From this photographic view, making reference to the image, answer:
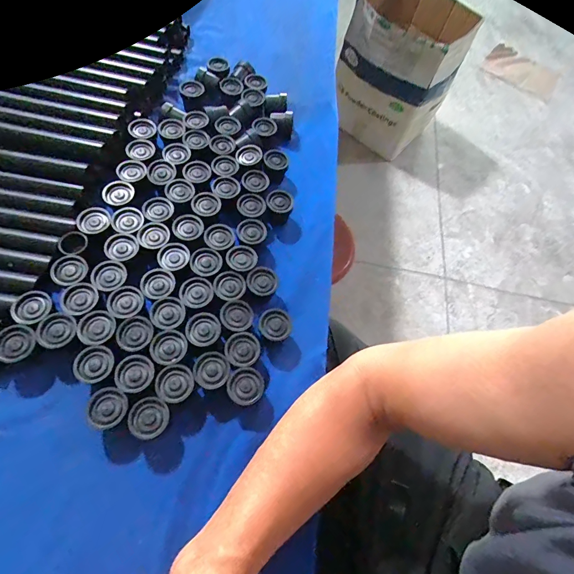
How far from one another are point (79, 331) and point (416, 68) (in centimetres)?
112.2

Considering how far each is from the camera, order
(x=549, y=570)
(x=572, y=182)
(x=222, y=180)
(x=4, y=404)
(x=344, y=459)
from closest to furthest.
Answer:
(x=549, y=570) < (x=344, y=459) < (x=4, y=404) < (x=222, y=180) < (x=572, y=182)

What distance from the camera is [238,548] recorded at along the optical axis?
10.75 inches

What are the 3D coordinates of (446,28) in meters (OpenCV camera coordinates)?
(0.481, -0.781, 1.062)

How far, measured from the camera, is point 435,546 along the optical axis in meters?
0.406

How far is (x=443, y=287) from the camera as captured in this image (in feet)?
4.184

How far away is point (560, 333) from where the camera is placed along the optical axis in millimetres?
204

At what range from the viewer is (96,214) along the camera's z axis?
412 millimetres

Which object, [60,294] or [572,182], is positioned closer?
[60,294]

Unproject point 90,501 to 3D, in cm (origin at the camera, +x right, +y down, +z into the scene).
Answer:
(-17.6, 19.2, 33.3)

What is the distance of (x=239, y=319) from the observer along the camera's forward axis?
1.268ft

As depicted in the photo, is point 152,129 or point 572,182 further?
point 572,182

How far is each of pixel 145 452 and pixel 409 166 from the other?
1.336 m

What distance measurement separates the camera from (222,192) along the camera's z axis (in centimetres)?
44.9

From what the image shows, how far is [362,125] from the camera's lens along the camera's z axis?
1.322 m

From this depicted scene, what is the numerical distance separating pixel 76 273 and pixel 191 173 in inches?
7.04

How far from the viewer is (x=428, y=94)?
111.3 centimetres

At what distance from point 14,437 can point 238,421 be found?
0.205 m

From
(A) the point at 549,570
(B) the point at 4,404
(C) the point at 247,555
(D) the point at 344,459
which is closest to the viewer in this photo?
(A) the point at 549,570

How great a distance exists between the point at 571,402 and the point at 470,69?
1467 mm

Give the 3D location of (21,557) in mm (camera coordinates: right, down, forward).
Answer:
(-221, 225, 311)

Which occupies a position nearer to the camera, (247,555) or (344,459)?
(247,555)
